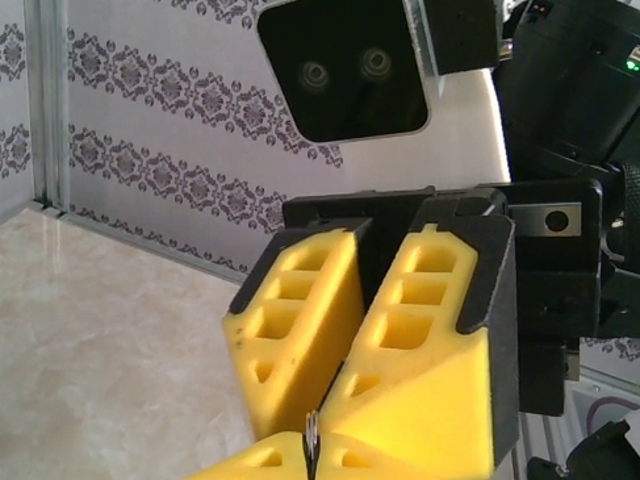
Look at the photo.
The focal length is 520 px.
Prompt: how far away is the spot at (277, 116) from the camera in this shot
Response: About 0.688 metres.

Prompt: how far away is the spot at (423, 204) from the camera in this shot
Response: About 0.142 metres.

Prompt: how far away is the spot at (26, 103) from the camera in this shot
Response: About 0.719 metres.

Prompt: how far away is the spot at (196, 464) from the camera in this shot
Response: About 0.459 metres.

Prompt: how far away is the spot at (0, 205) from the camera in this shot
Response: About 0.728 metres.

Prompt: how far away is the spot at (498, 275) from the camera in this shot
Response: About 0.112 metres.

